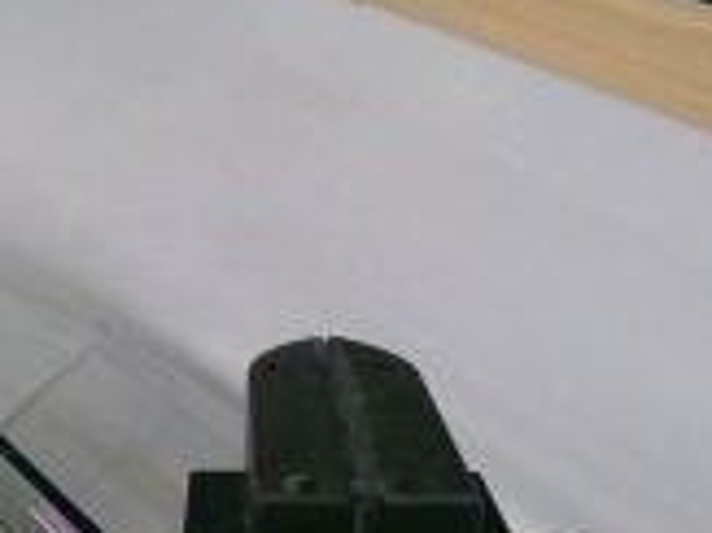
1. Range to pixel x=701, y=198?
~13 in.
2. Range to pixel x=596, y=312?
~12 in.
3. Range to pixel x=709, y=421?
~11 in.
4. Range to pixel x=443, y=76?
~16 in.
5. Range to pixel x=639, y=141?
~14 in.
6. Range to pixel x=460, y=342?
~12 in.
